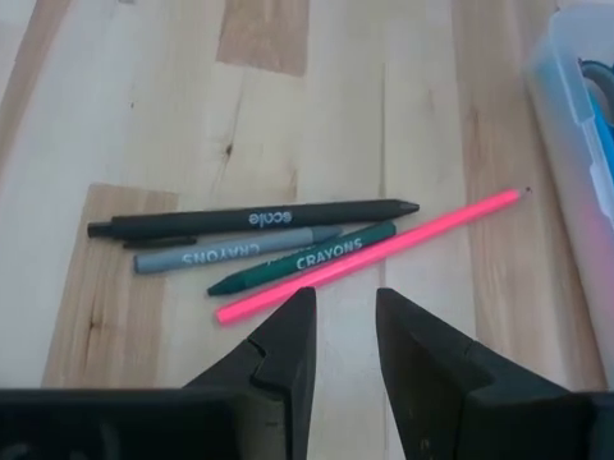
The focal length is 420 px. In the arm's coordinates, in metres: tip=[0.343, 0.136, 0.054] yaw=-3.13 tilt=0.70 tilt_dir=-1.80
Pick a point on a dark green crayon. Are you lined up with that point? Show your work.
Dark green crayon: pixel (267, 272)
Spot straight below the gripper: (299, 329)
Error right in the image ~ -0.014 m
Error up in the image ~ 0.023 m
Image right, in the arm's axes = (cos(yaw), sin(yaw)) = (cos(-3.13), sin(-3.13)) = (-1.000, -0.012)
Image up, in the arm's axes = (-sin(yaw), cos(yaw)) = (0.012, -1.000)
Move = error right * image right + error up * image up = -0.014 * (-1.000, -0.012) + 0.023 * (0.012, -1.000) = (0.014, -0.023) m
Goal = tip + move = (0.343, 0.136) + (0.014, -0.023) = (0.357, 0.113) m
Length of the move = sqrt(0.014**2 + (-0.023)**2) = 0.027 m
Lined up (within 0.02 m)? 0.027 >= 0.02, so no
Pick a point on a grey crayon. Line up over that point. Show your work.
Grey crayon: pixel (182, 257)
Spot straight below the gripper: (299, 329)
Error right in the image ~ -0.050 m
Error up in the image ~ 0.028 m
Image right, in the arm's axes = (cos(yaw), sin(yaw)) = (cos(-3.13), sin(-3.13)) = (-1.000, -0.012)
Image up, in the arm's axes = (-sin(yaw), cos(yaw)) = (0.012, -1.000)
Move = error right * image right + error up * image up = -0.050 * (-1.000, -0.012) + 0.028 * (0.012, -1.000) = (0.050, -0.027) m
Goal = tip + move = (0.343, 0.136) + (0.050, -0.027) = (0.393, 0.109) m
Length of the move = sqrt(0.050**2 + (-0.027)**2) = 0.057 m
Already lined up (within 0.02 m)? 0.057 >= 0.02, so no
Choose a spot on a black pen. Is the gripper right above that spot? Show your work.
Black pen: pixel (173, 224)
Spot straight below the gripper: (299, 329)
Error right in the image ~ -0.055 m
Error up in the image ~ 0.042 m
Image right, in the arm's axes = (cos(yaw), sin(yaw)) = (cos(-3.13), sin(-3.13)) = (-1.000, -0.012)
Image up, in the arm's axes = (-sin(yaw), cos(yaw)) = (0.012, -1.000)
Move = error right * image right + error up * image up = -0.055 * (-1.000, -0.012) + 0.042 * (0.012, -1.000) = (0.056, -0.041) m
Goal = tip + move = (0.343, 0.136) + (0.056, -0.041) = (0.399, 0.095) m
Length of the move = sqrt(0.056**2 + (-0.041)**2) = 0.069 m
Lined up (within 0.02 m)? 0.069 >= 0.02, so no
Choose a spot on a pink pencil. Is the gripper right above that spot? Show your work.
Pink pencil: pixel (250, 306)
Spot straight below the gripper: (299, 329)
Error right in the image ~ -0.021 m
Error up in the image ~ 0.009 m
Image right, in the arm's axes = (cos(yaw), sin(yaw)) = (cos(-3.13), sin(-3.13)) = (-1.000, -0.012)
Image up, in the arm's axes = (-sin(yaw), cos(yaw)) = (0.012, -1.000)
Move = error right * image right + error up * image up = -0.021 * (-1.000, -0.012) + 0.009 * (0.012, -1.000) = (0.021, -0.009) m
Goal = tip + move = (0.343, 0.136) + (0.021, -0.009) = (0.364, 0.127) m
Length of the move = sqrt(0.021**2 + (-0.009)**2) = 0.023 m
Lined up (within 0.02 m)? 0.023 >= 0.02, so no
